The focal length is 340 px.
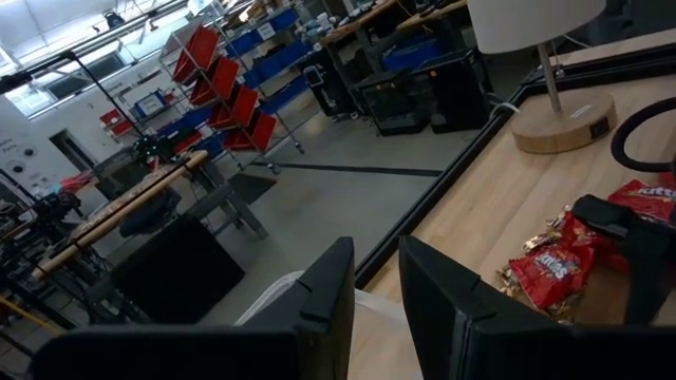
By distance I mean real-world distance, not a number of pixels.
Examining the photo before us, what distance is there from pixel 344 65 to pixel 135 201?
240.0 centimetres

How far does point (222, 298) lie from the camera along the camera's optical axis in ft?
7.857

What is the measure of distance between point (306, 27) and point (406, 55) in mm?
1192

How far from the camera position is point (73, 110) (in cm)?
440.3

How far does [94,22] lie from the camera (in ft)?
15.027

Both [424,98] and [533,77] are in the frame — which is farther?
[424,98]

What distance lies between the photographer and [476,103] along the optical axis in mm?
2386

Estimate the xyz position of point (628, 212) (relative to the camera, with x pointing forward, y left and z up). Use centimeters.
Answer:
(24.8, -21.2, -1.4)

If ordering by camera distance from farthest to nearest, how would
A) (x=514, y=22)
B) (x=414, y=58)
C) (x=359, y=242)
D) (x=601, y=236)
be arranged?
(x=414, y=58) > (x=359, y=242) > (x=514, y=22) > (x=601, y=236)

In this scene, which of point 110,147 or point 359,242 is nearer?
point 359,242

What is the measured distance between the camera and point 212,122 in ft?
12.136

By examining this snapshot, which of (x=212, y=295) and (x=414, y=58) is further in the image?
(x=414, y=58)

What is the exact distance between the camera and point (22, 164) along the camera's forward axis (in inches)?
157.49

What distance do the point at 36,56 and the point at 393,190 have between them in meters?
4.872

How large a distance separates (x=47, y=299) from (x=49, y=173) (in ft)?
7.643

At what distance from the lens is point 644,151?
1.401 ft

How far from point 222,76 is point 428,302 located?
383.5 centimetres

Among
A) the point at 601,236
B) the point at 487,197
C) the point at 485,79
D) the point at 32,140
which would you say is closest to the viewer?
the point at 601,236

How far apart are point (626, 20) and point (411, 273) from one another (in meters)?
3.426

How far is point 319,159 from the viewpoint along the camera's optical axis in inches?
144.86

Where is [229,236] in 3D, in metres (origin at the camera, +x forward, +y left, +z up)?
(3.226, 1.043, -0.415)

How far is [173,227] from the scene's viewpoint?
2274 mm

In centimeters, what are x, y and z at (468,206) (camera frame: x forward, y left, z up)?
(51.4, -19.3, -2.0)
